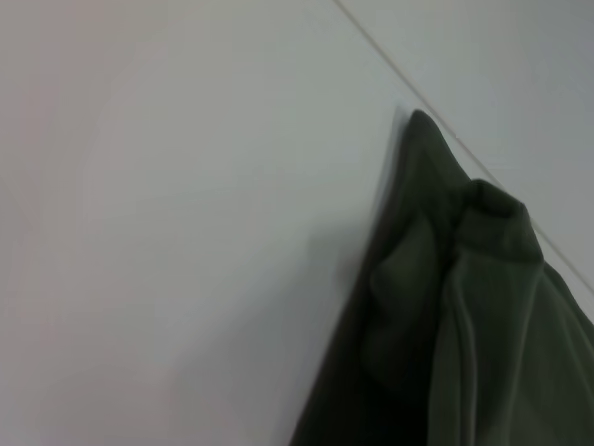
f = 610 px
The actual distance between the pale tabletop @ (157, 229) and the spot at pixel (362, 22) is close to 0.18 m.
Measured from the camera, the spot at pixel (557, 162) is 0.44 m away.
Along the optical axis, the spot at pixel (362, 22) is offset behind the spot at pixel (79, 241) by 0.15 m.
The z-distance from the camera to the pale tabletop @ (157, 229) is 0.19 m.
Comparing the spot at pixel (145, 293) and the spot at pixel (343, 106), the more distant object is the spot at pixel (343, 106).
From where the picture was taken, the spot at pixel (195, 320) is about 0.19 m away.
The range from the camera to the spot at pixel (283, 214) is 0.23 m.
